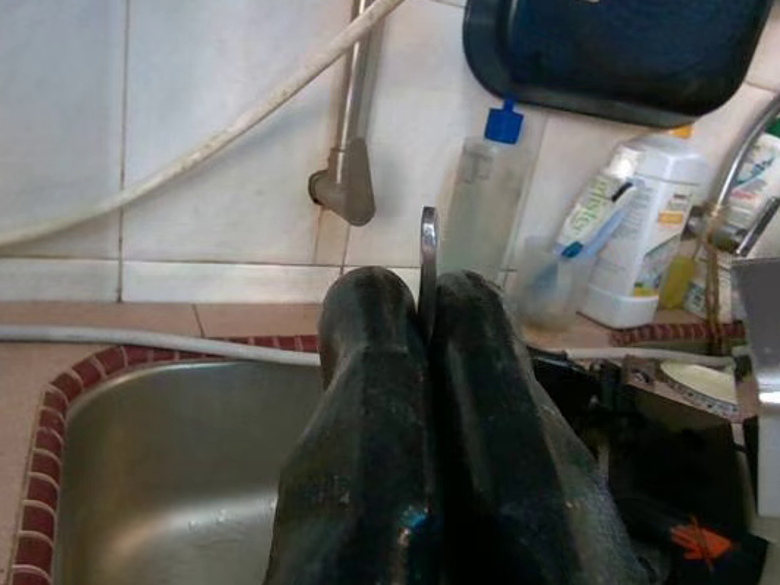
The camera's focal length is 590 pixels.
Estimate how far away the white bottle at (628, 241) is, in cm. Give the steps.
True size ≈ 19.9 cm
Endpoints: (597, 319), (673, 135)
Size in the image = √((673 - 597)² + (319 - 135)²) = 199 px
Depth = focal length · true size / size in the image = 590 · 19.9 / 199 = 59.0 cm
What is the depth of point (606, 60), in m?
0.500
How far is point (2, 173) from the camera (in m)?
0.404
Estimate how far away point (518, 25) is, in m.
0.472
